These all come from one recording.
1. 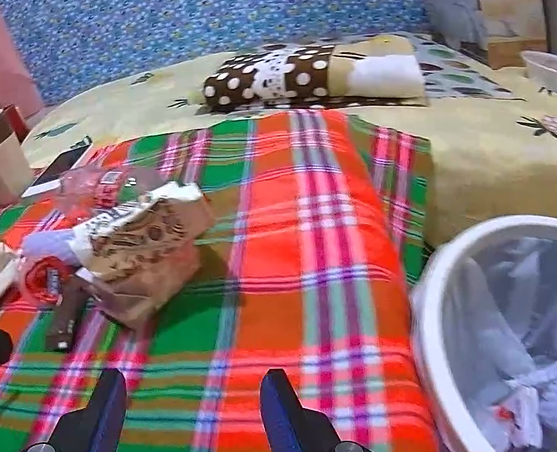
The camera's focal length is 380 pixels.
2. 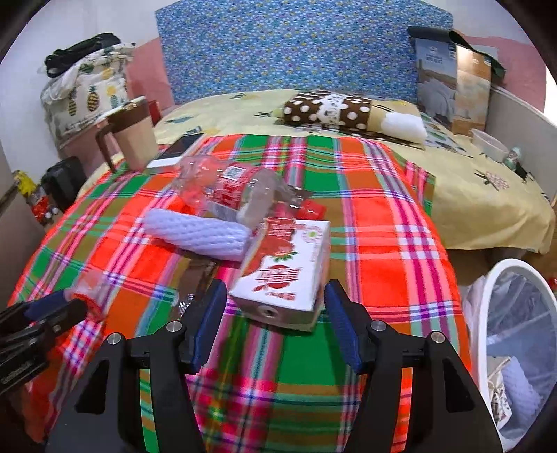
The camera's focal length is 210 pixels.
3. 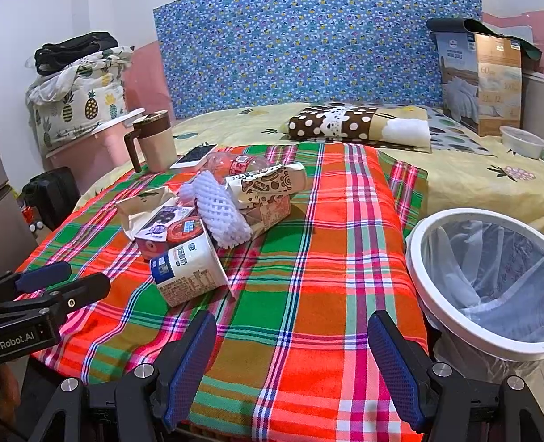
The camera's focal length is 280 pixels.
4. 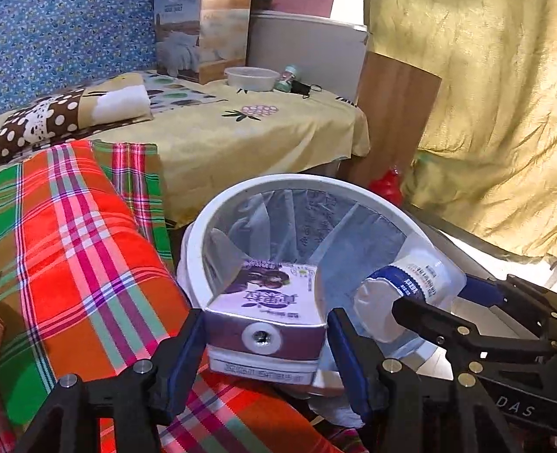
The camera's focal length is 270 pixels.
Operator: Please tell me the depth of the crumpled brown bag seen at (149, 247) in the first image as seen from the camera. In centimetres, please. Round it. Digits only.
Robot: 21
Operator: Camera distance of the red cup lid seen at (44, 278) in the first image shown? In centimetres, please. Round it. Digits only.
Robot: 27
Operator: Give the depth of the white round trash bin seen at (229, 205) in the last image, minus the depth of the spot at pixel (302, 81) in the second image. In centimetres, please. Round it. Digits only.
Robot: -79
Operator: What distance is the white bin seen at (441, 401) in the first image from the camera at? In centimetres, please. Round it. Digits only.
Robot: 17
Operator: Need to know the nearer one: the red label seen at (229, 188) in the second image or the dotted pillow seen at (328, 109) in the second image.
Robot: red label
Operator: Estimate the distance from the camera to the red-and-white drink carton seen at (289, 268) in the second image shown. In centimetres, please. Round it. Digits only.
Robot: 11
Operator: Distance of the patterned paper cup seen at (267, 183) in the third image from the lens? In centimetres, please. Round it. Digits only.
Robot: 29
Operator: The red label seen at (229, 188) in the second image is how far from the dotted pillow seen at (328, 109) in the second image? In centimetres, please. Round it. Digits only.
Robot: 57
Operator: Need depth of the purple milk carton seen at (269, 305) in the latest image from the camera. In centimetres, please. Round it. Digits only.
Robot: 11
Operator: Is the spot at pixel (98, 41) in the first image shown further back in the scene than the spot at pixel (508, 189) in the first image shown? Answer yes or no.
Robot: yes
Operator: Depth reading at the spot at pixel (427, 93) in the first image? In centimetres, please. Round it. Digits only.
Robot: 78
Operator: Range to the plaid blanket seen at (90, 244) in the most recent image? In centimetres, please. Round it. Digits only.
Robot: 17
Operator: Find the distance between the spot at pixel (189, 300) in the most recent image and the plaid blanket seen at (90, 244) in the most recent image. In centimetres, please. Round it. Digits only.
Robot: 10
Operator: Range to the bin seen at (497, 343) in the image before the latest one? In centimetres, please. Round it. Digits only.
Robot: 15
